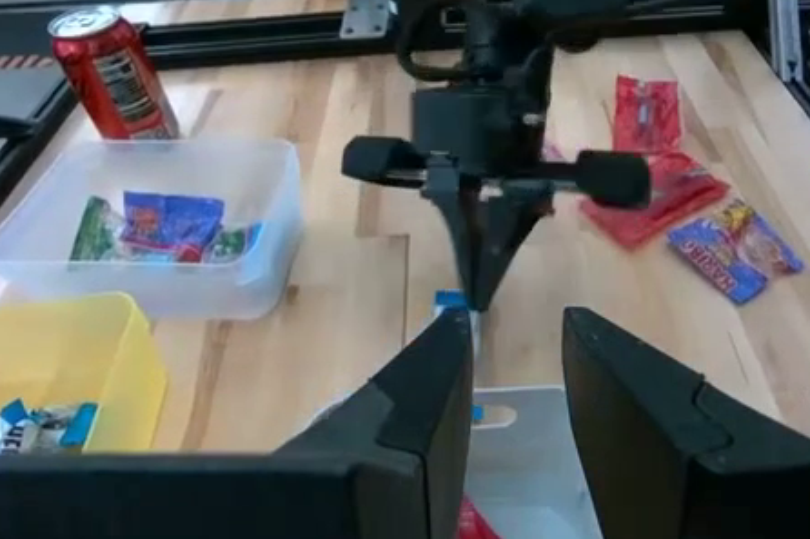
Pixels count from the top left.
A graduated filter darkens the photo progressively toward its top edge. Which of the purple-blue packet at (171, 222) or the red packet at (647, 115) gets darkened more?
=> the red packet
Approaching the red packet at (647, 115) to sweep it apart from the purple-blue packet at (171, 222): come at it from the right or left, in camera terms?
=> left
If you pan a magnifier upward starting at the photo's bottom edge, which of the purple-blue packet at (171, 222) or the red packet at (647, 115) does it pass over first?
=> the purple-blue packet
Approaching the purple-blue packet at (171, 222) to sweep it apart from the red packet at (647, 115): come at it from the right or left, in camera terms?
=> right
Suppose a half-photo thumbnail must exclude the part of the yellow bin at (49, 352). Which half, right or left, should it show?
=> right
